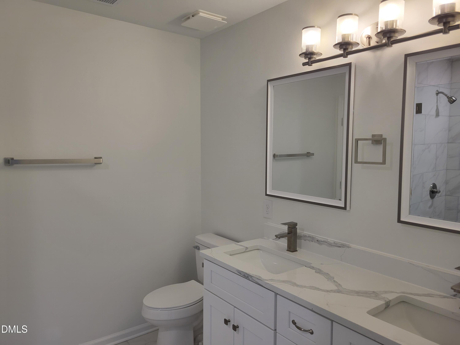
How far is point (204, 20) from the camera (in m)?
2.464
